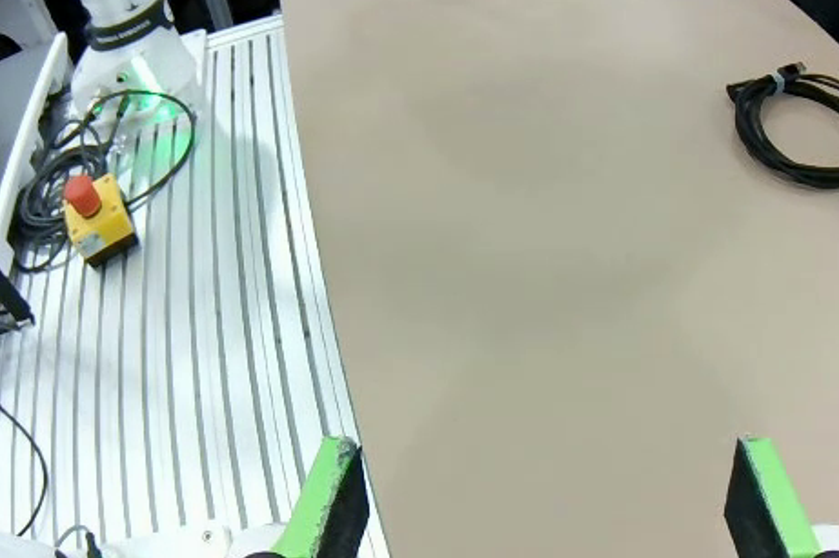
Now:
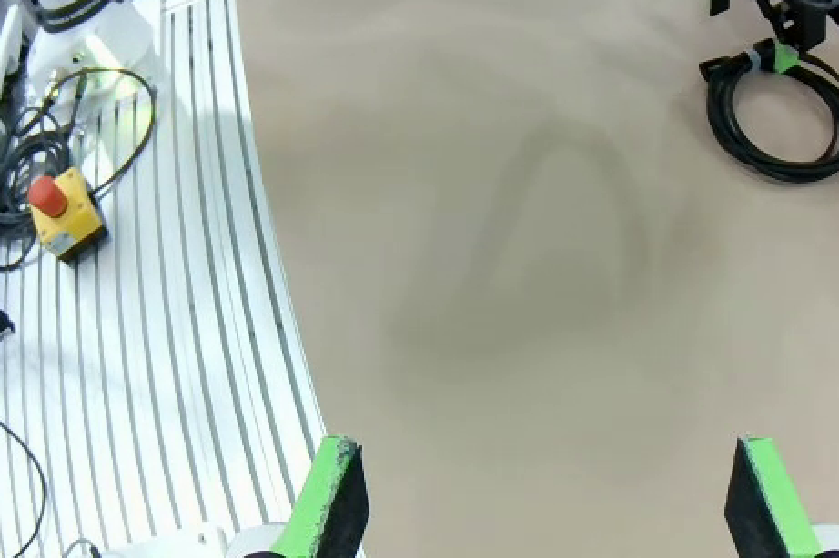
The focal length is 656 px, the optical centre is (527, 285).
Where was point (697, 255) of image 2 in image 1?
[729, 250]
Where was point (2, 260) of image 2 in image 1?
[29, 263]
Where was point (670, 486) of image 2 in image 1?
[709, 463]
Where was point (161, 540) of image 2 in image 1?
[163, 536]
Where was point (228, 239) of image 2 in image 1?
[259, 251]
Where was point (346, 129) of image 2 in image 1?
[387, 134]
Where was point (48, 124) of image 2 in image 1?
[88, 138]
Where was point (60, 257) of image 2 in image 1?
[88, 260]
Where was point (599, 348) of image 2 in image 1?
[634, 330]
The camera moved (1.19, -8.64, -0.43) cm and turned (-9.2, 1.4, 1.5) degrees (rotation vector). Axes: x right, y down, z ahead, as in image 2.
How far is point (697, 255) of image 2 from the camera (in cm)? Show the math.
Same point in image 1: (729, 250)
Lens distortion: small
With the camera's turn undone = (729, 250) rotated by (9.2, -1.4, -1.5) degrees = (713, 138)
Parallax in y = 138 - 255 = -117 px
Pixels from centre = 138 - 285 = -147 px
Depth = (focal length × move down - pixels from centre × move ahead) / parallax = (656 × (-8.64) - (-147) × (-0.43)) / (-117) = (-5667.84 - 63.21) / (-117) = -5731.05 / (-117) = 49.0 cm
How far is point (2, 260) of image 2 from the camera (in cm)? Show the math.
Same point in image 1: (29, 263)
Lens distortion: too large to triangulate
Estimated depth ≈ 64.7 cm
